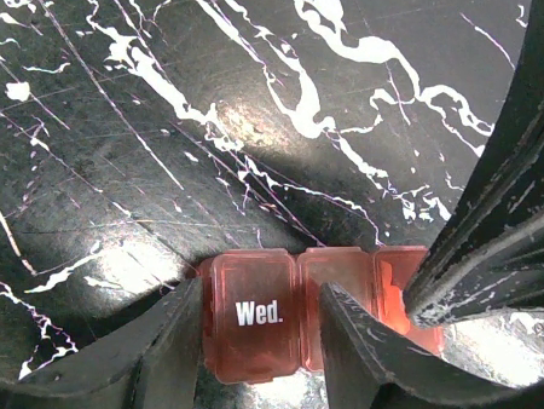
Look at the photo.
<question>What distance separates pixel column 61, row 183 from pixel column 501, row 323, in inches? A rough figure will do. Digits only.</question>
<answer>8</answer>
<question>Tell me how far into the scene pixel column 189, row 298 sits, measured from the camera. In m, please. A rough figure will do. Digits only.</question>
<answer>0.13</answer>
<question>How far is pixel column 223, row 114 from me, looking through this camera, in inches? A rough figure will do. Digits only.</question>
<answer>7</answer>
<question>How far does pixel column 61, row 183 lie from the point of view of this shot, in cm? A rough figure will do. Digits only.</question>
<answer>15</answer>
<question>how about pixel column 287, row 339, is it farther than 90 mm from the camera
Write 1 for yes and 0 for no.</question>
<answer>1</answer>
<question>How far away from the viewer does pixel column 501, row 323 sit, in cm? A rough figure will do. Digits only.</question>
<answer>21</answer>
